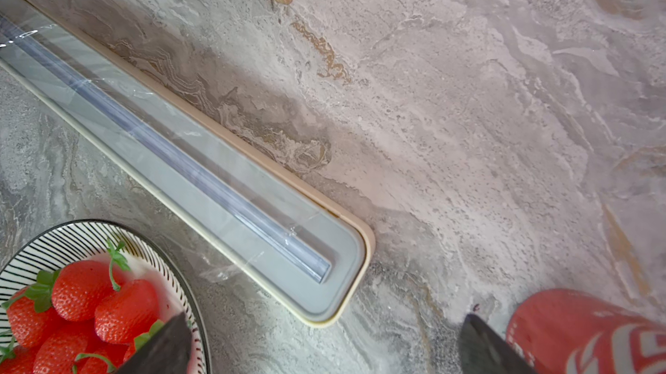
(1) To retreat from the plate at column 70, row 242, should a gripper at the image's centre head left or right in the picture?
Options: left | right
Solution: right
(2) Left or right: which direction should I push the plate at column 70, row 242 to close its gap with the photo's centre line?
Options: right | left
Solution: right
